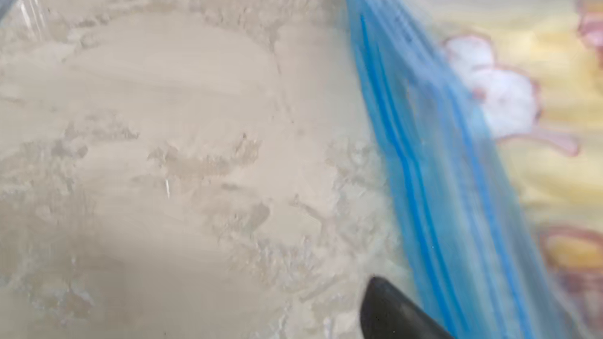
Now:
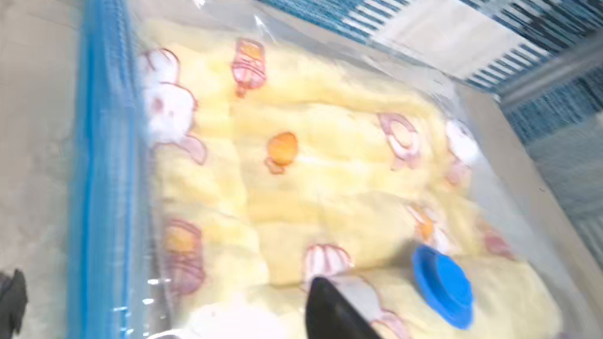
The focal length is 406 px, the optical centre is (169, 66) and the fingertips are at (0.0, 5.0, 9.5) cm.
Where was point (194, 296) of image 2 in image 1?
out of view
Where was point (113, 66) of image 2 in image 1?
[411, 57]
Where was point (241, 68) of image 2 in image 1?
[596, 31]
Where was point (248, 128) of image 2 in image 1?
out of view
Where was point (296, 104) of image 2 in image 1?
out of view
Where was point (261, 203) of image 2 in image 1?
out of view
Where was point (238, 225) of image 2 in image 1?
out of view
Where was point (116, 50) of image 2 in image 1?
[407, 42]
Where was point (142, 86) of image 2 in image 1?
[449, 71]
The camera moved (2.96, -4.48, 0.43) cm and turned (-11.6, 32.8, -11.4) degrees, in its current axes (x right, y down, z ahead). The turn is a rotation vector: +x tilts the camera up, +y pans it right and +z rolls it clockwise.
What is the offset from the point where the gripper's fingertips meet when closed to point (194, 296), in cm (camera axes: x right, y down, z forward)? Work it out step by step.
In image 1: out of view, so can't triangulate
Depth by eye ≈ 22.4 cm
Right of the camera ≈ 1.4 cm
Down from the camera ≈ 11.9 cm
From the fingertips = (right, down, depth) − fingertips = (1.4, 11.9, 22.4) − (0.0, 5.0, 9.5) = (1.4, 6.9, 12.9) cm
Would closing now pinch that exact spot? no
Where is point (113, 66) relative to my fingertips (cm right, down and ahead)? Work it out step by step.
In image 1: (411, 57)
Lens distortion: small
With the camera's turn undone = (411, 57) rotated by (11.6, -32.8, 11.4) degrees = (162, 0)
Parallax in y = 0 − 66 = -66 px
Pixels from centre = 0 − 66 = -66 px
Depth = (focal length × move down − pixels from centre × move ahead) / parallax = (406 × (-4.48) − (-66) × 0.43) / (-66) = (-1818.88 − (-28.38)) / (-66) = -1790.5 / (-66) = 27.1 cm
Right of the camera = (x − centre x) × depth / focal length = (113 − 169) × 27.1 / 406 = -3.7 cm
Down from the camera = (y − centre y) × depth / focal length = (66 − 66) × 27.1 / 406 = 0.0 cm
From the fingertips = (right, down, depth) − fingertips = (-3.7, 0.0, 27.1) − (0.0, 5.0, 9.5) = (-3.7, -5.0, 17.6) cm
Would closing now pinch that exact spot? no
